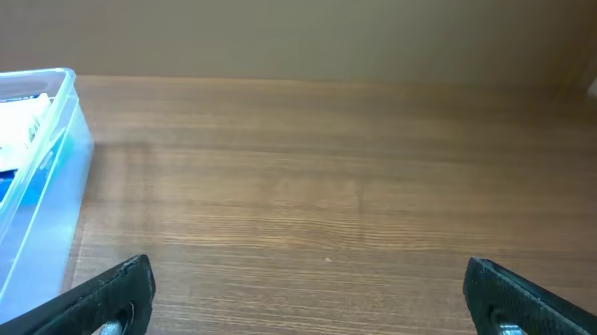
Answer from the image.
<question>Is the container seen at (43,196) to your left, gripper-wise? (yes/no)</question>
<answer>yes</answer>
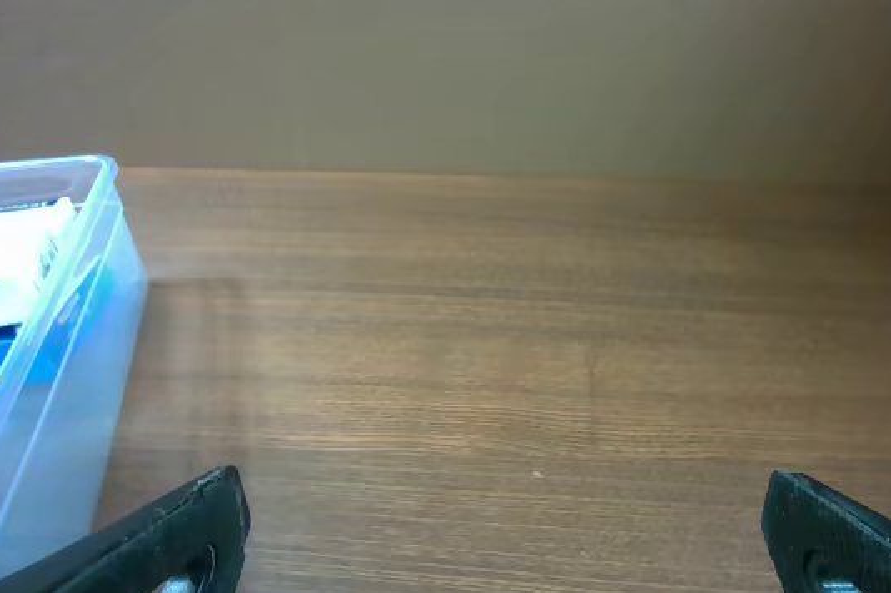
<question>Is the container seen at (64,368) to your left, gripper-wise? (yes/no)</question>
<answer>yes</answer>
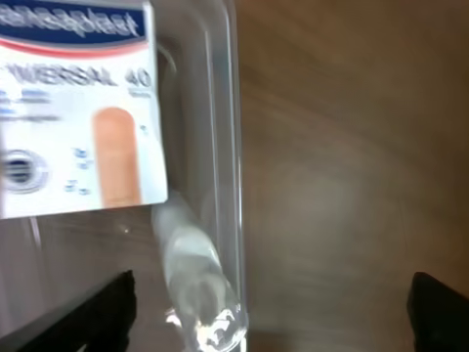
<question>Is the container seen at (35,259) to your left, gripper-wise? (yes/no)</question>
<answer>yes</answer>
